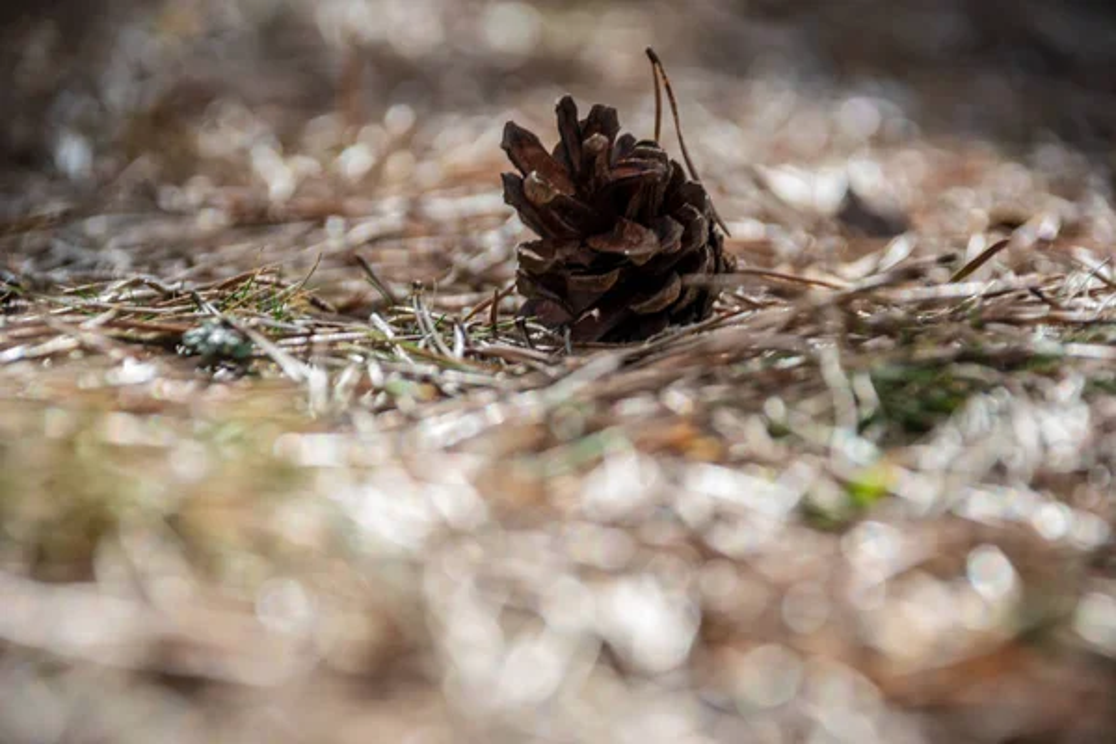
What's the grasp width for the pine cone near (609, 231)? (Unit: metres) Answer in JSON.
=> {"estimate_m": 0.039}
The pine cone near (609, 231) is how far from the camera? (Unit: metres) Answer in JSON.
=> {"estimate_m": 0.305}
